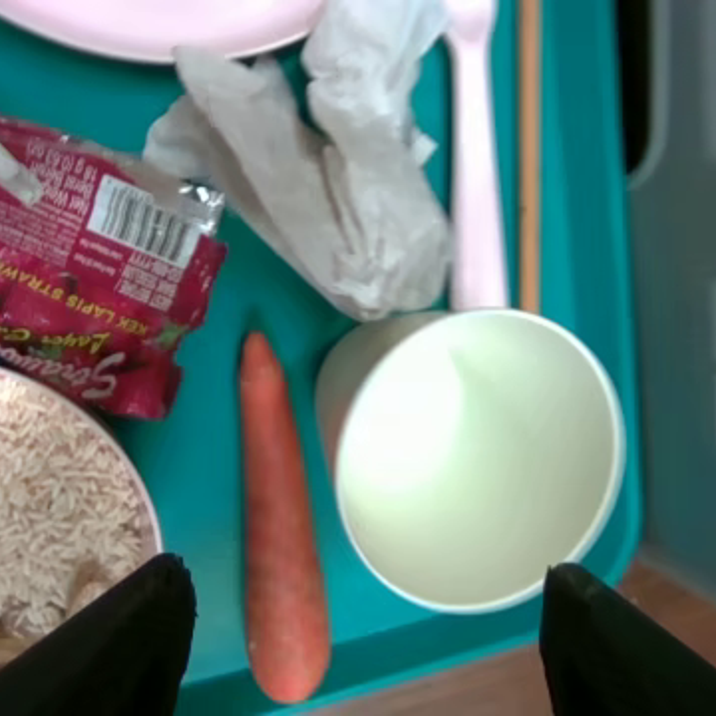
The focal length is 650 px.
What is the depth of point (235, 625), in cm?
23.8
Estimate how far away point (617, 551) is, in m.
0.259
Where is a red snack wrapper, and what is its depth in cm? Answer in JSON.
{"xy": [70, 277], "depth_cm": 19.2}
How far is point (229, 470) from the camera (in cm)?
22.8
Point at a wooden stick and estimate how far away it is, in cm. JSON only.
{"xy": [534, 289], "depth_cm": 24.1}
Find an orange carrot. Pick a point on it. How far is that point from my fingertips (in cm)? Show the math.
Where the fingertips would meet: pixel (363, 589), depth ~ 9.5 cm
Orange carrot: pixel (285, 607), depth ~ 21.7 cm
Ahead = object depth - fingertip depth = 21.7 - 9.5 = 12.2 cm
Right of the fingertips ~ -2.8 cm
Down from the fingertips ~ 4.9 cm
Straight-line distance = sqrt(ahead**2 + right**2 + down**2) = sqrt(12.2**2 + (-2.8)**2 + 4.9**2) = 13.4 cm
